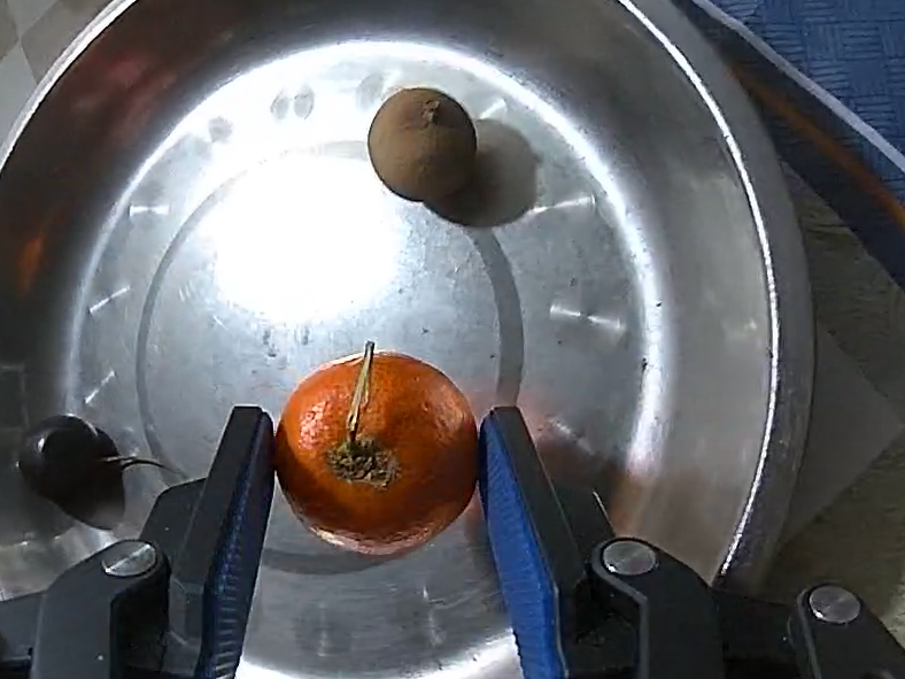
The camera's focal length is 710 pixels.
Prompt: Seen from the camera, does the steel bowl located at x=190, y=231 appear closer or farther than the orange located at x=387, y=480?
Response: Farther

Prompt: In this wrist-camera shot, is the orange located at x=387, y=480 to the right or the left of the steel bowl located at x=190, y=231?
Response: Right

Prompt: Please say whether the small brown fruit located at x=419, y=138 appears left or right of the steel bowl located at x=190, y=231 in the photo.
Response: Right

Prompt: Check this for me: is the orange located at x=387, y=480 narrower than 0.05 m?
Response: Yes

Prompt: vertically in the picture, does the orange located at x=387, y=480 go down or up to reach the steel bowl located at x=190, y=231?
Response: Up

